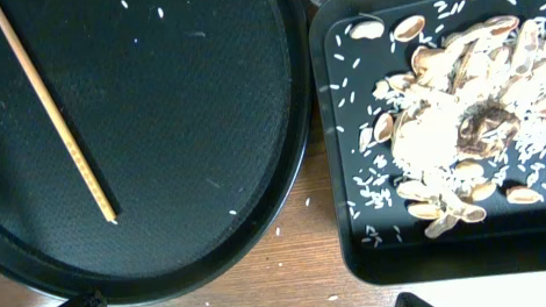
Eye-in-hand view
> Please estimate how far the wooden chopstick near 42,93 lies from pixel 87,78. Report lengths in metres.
0.042m
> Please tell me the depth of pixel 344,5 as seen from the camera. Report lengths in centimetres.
24.5cm
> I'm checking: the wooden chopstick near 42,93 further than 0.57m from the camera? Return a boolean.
False
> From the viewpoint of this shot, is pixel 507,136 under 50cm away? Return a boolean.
True
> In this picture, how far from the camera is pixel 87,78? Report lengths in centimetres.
29.1cm
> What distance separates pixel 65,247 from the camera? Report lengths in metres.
0.321m
